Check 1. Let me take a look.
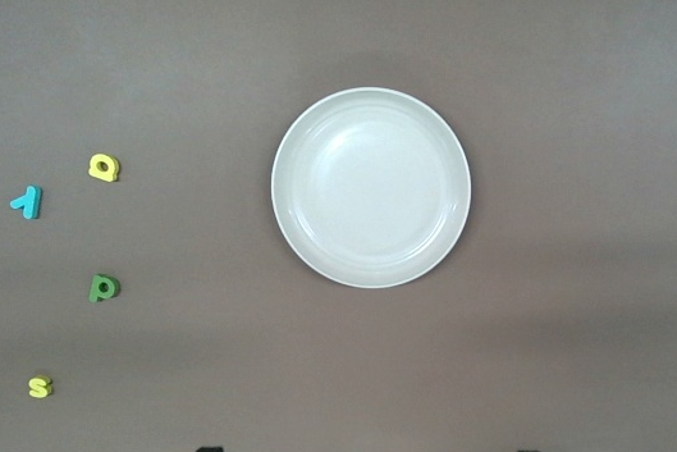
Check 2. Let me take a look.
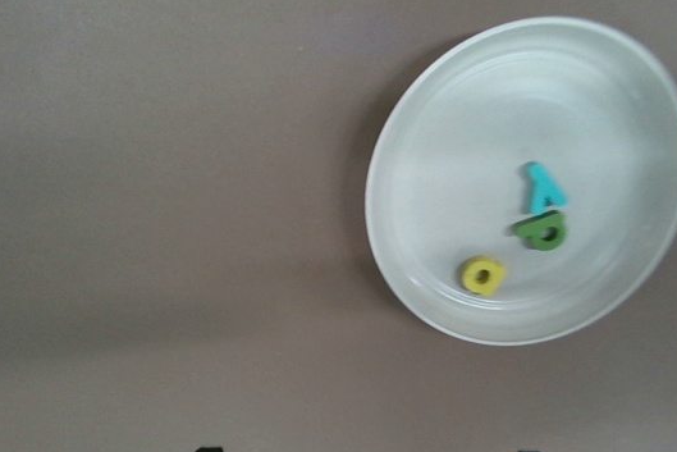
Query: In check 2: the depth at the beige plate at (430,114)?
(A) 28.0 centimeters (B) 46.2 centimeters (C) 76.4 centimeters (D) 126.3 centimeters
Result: A
